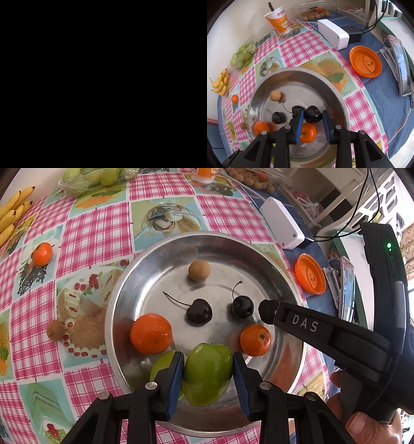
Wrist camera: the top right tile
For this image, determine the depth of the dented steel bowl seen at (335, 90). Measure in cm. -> 12.1
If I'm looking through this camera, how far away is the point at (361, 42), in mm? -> 168
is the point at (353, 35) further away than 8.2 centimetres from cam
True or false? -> True.
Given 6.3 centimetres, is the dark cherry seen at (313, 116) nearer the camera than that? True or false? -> False.
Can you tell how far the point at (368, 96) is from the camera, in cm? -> 13.4
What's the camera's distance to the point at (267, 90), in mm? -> 175
